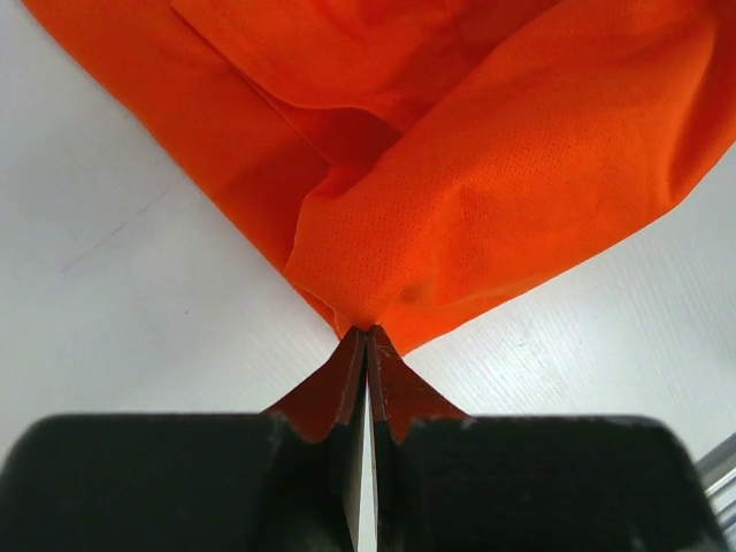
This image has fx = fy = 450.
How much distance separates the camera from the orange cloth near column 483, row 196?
14.0 centimeters.

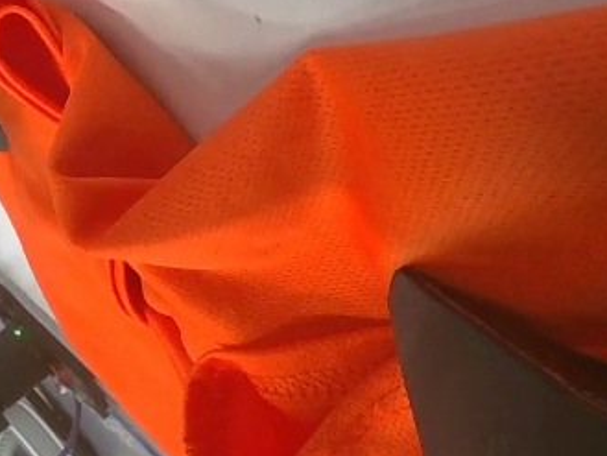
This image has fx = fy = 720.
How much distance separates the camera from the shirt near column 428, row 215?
12.1 centimeters.

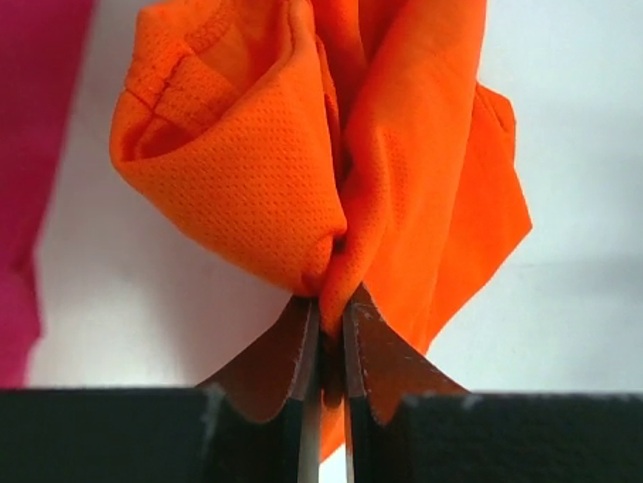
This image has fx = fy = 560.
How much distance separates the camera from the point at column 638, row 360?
40.3 centimeters.

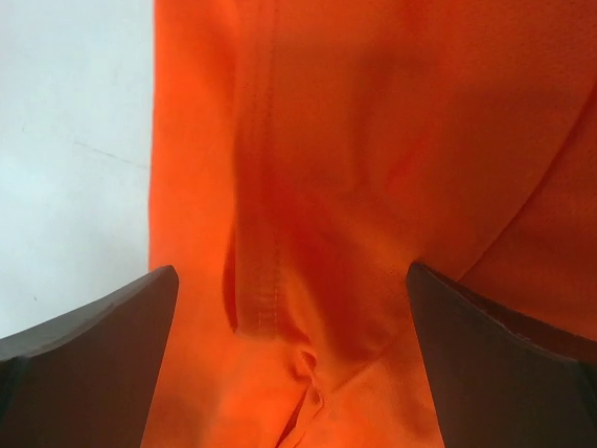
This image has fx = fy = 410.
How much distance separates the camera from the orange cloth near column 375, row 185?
13.8 centimeters.

